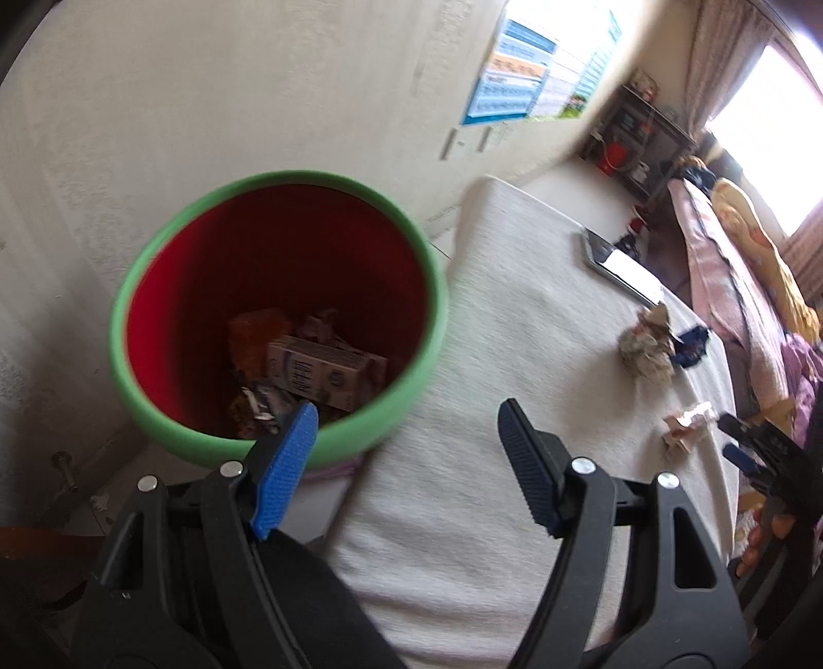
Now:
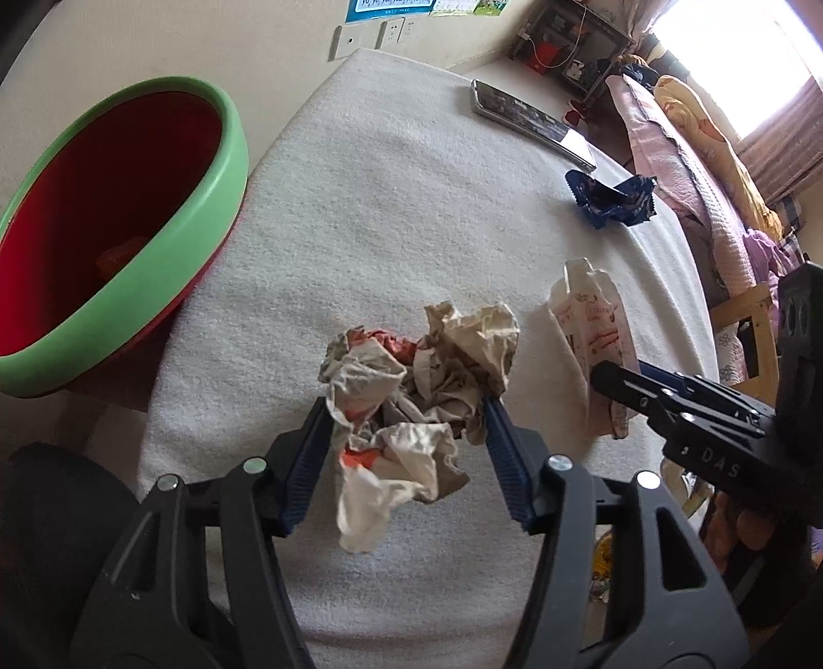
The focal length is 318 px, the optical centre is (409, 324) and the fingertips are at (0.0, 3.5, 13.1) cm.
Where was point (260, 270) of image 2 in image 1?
[456, 402]
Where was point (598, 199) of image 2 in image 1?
[665, 346]
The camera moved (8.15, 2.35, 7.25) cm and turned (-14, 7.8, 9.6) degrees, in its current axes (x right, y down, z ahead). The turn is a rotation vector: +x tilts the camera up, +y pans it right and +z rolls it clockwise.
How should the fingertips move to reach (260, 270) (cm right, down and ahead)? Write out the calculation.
Same point in image 1: (456, 402)
Lens distortion: too large to triangulate
Estimated depth ≈ 14.5 cm
Right of the camera ≈ -7.4 cm
Down from the camera ≈ -2.7 cm
From the fingertips = (right, down, depth) - fingertips = (-7.4, -2.7, 14.5) - (0.0, 3.5, 13.1) = (-7.4, -6.2, 1.4) cm
Is that point where the fingertips would close? no
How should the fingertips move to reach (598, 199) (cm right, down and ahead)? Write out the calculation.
Same point in image 1: (665, 346)
Lens distortion: too large to triangulate
Estimated depth ≈ 23.8 cm
Right of the camera ≈ 17.4 cm
Down from the camera ≈ -11.4 cm
From the fingertips = (right, down, depth) - fingertips = (17.4, -11.4, 23.8) - (0.0, 3.5, 13.1) = (17.4, -14.9, 10.7) cm
Is that point where the fingertips would close? no
